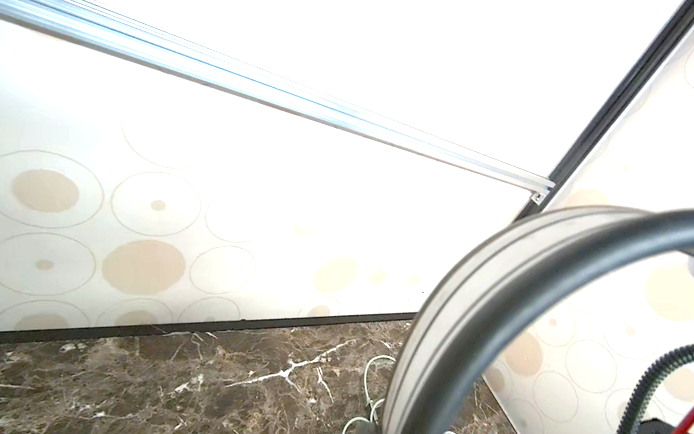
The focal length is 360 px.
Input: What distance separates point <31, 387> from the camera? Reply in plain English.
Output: The distance from the camera to point <31, 387> is 48.9 cm.
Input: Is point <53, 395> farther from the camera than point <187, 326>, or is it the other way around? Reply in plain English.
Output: Of point <53, 395> and point <187, 326>, the more distant from the viewpoint is point <187, 326>.
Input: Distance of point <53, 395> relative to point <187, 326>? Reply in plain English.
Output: A straight line from point <187, 326> to point <53, 395> would be 18.7 cm long.
